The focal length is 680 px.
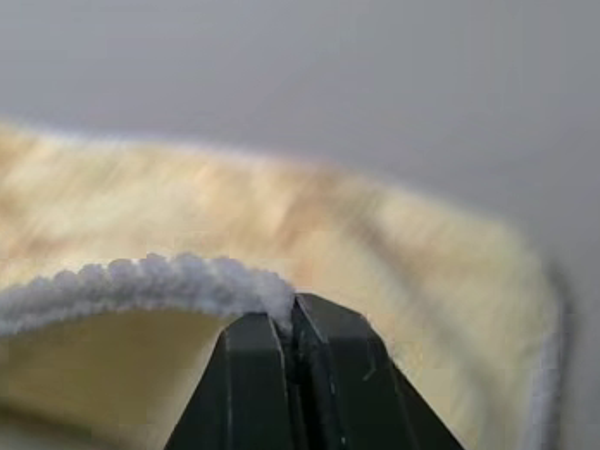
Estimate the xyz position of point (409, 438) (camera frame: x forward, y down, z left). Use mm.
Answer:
(68, 21, -11)

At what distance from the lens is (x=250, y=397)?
0.070 m

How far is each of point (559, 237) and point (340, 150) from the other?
0.101m

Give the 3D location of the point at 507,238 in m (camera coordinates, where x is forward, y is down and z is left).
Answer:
(0.249, 0.005, -0.072)

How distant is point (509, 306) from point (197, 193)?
0.434ft

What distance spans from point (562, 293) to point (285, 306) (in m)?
0.158

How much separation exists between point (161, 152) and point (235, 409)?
0.258m

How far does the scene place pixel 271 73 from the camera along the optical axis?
370 millimetres

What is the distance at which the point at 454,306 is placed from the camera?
0.745 feet

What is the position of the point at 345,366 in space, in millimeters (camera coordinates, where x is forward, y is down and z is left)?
(75, 16, -5)

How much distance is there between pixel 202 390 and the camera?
74 mm

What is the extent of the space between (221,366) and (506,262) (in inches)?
7.18

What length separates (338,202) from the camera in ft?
0.897

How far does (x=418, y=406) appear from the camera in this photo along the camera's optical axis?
0.072 m

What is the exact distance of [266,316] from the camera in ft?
0.308

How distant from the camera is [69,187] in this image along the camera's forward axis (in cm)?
30.6

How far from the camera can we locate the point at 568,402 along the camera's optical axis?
199 millimetres
